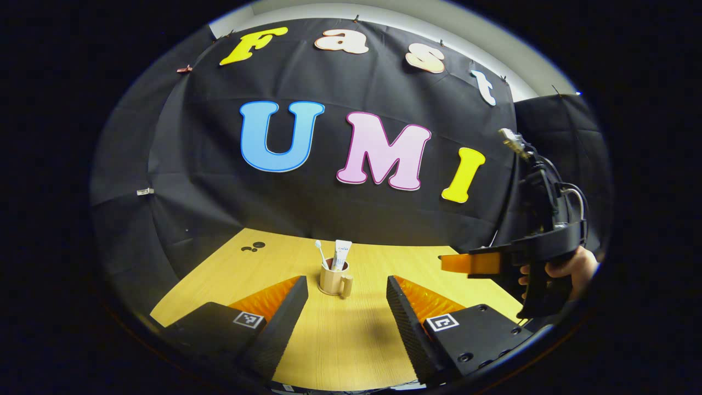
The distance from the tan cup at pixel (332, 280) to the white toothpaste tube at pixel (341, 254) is 9 centimeters.
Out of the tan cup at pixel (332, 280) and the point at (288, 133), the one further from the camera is the point at (288, 133).
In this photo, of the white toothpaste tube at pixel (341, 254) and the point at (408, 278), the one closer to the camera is the white toothpaste tube at pixel (341, 254).
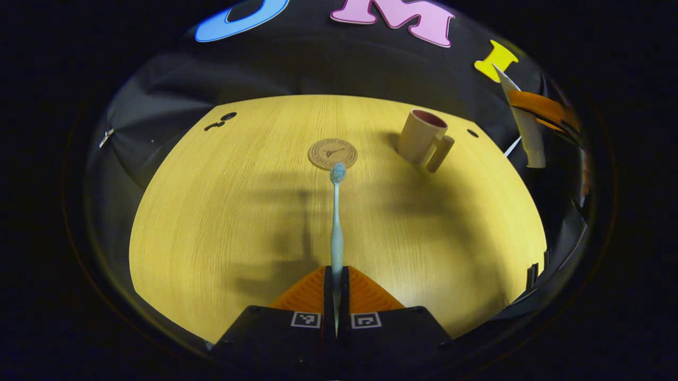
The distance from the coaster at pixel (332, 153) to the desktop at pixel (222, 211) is 22 centimeters.
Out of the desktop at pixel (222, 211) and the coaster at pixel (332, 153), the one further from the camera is the coaster.
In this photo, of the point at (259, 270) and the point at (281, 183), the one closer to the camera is the point at (259, 270).
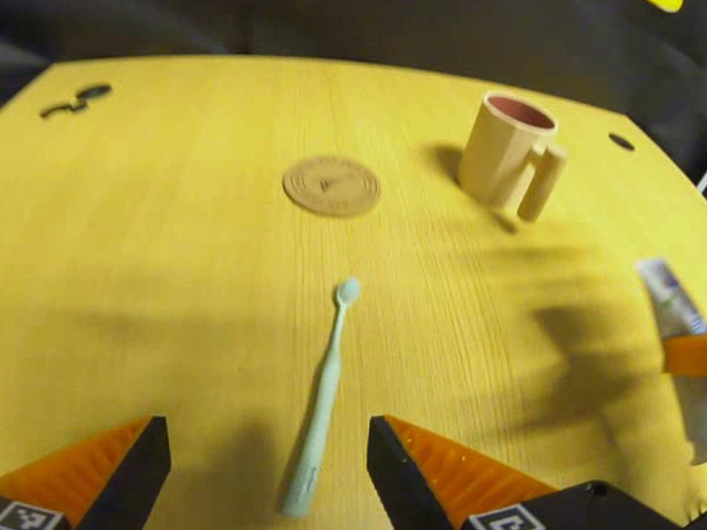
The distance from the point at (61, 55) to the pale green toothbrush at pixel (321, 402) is 65 centimeters.
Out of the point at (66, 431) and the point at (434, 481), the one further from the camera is the point at (66, 431).
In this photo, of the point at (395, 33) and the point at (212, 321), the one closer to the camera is the point at (212, 321).
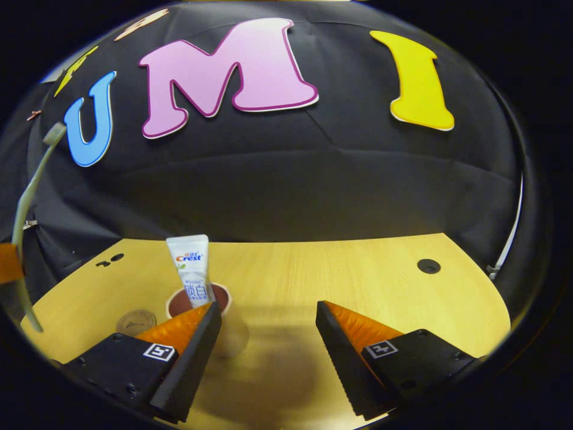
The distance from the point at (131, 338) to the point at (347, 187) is 40 centimeters.
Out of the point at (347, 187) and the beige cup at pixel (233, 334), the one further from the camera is the point at (347, 187).
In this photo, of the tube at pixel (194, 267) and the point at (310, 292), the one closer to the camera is the tube at pixel (194, 267).
